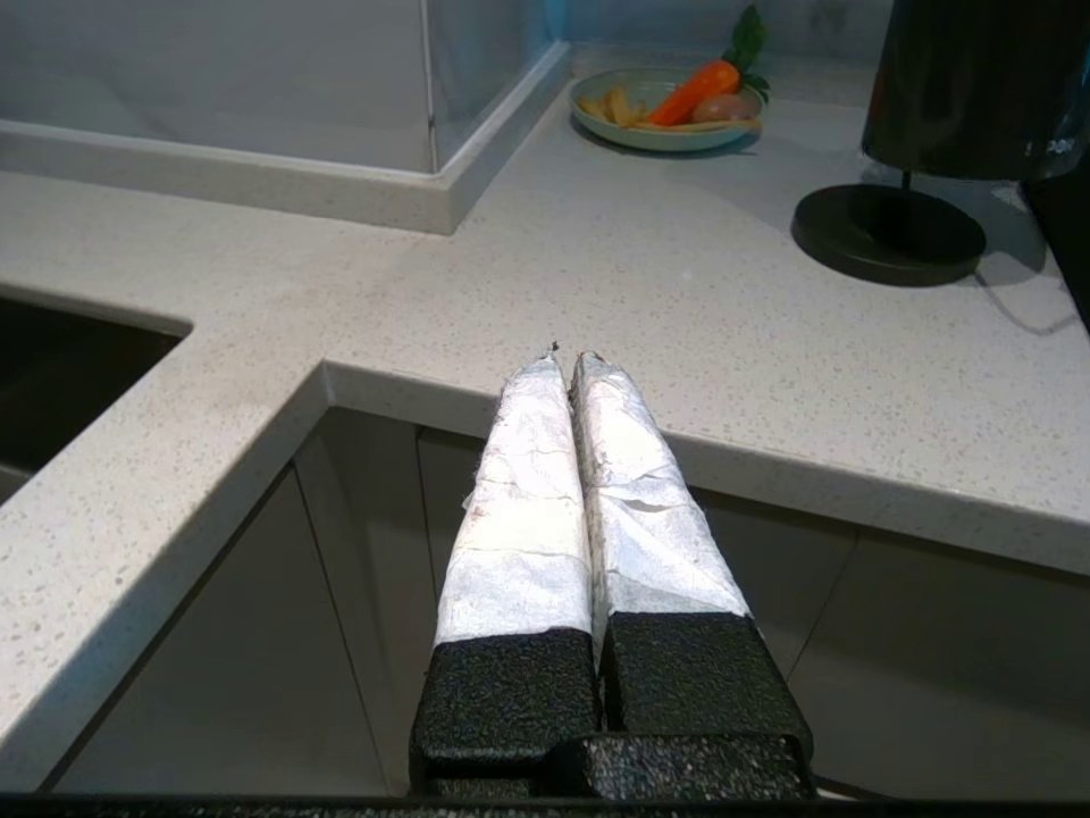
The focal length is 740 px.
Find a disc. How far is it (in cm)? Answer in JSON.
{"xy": [887, 232], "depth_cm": 55.8}
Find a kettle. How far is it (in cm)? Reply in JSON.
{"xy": [989, 78], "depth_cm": 43.3}
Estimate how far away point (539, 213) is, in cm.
62.1
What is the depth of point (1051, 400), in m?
0.434
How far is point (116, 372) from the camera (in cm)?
56.9
